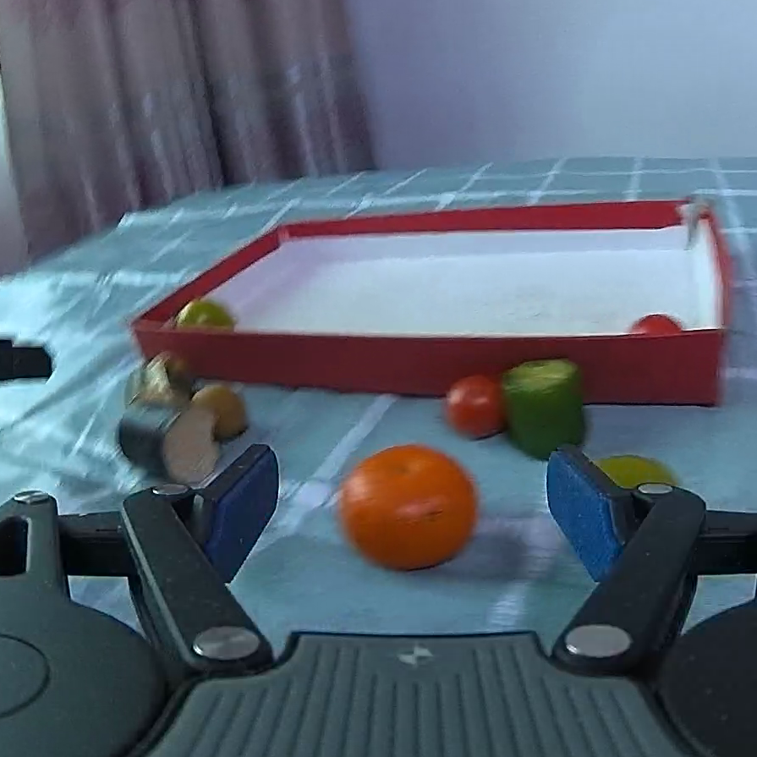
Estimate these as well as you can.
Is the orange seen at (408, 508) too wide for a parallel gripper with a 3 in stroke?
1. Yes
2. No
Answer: 2.
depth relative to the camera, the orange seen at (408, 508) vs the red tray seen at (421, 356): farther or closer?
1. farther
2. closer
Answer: 2.
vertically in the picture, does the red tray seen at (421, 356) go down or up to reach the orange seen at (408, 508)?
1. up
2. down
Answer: 2.
